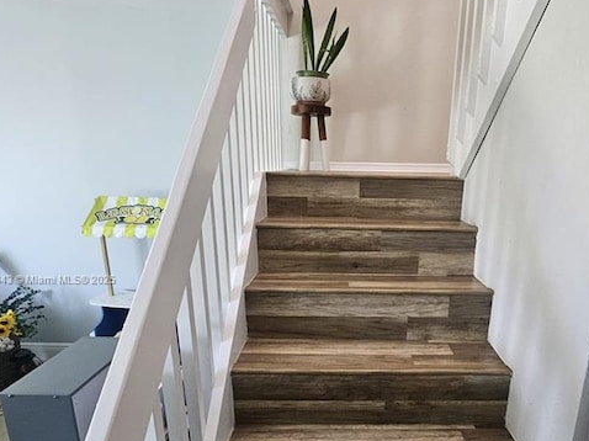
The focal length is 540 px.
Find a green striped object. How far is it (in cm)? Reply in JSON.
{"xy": [125, 216], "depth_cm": 291.0}
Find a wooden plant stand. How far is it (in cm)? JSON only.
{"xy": [306, 131], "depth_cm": 236.9}
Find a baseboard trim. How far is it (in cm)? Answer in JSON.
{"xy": [389, 168], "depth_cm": 281.2}
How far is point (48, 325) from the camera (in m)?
3.238
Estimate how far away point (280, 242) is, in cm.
184.1
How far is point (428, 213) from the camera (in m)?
2.019
